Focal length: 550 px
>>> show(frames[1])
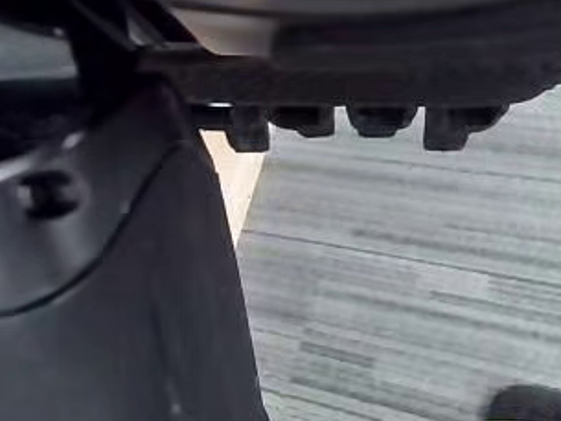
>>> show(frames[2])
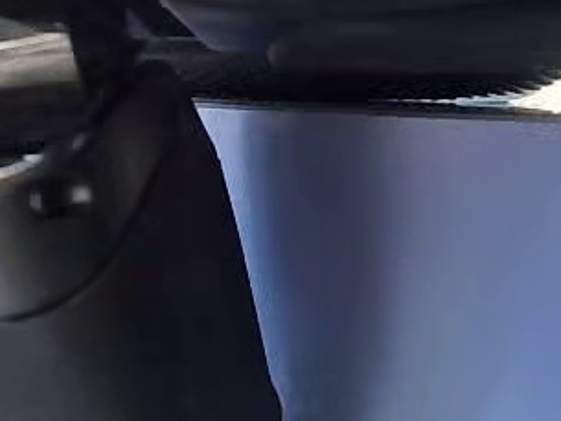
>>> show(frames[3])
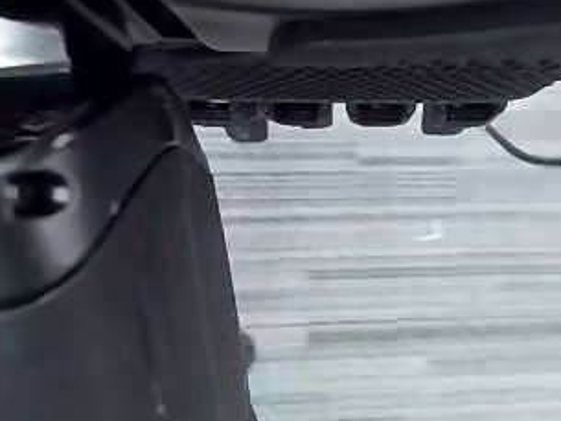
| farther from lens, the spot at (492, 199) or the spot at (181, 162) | the spot at (492, 199) |
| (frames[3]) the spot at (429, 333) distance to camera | 67.1 centimeters |
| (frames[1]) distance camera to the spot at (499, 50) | 6.5 centimeters |
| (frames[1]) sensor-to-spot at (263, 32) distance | 6.1 centimeters |
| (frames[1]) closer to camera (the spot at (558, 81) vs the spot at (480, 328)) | the spot at (558, 81) |
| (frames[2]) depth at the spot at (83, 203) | 4.8 centimeters |
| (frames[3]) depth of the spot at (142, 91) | 6.7 centimeters |
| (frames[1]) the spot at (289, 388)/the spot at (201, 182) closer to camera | the spot at (201, 182) |
